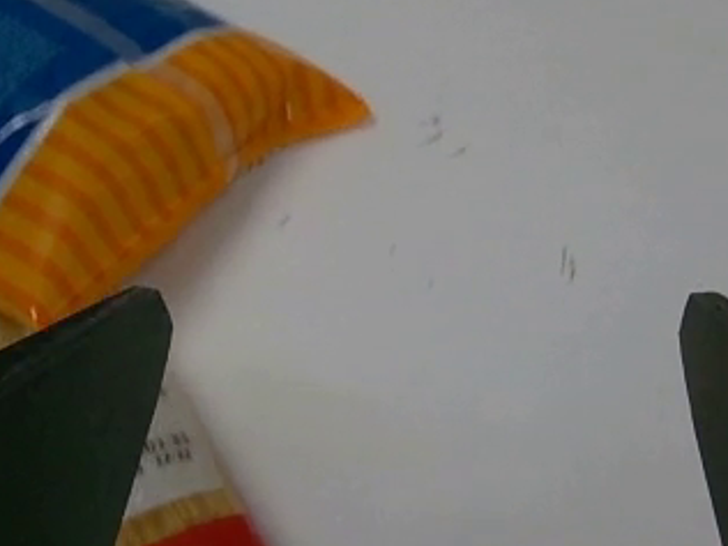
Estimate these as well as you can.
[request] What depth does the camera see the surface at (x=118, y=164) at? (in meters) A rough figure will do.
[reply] 0.33 m from the camera.
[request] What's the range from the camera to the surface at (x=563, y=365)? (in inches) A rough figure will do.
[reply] About 13 in.
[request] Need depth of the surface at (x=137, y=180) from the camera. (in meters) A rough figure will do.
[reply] Maybe 0.33 m.
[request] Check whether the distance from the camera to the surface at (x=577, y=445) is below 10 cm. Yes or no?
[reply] no
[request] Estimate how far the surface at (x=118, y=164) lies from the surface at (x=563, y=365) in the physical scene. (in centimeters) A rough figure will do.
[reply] It comes to 18 cm.
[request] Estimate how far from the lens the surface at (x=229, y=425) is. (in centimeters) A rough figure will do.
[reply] Depth: 32 cm.
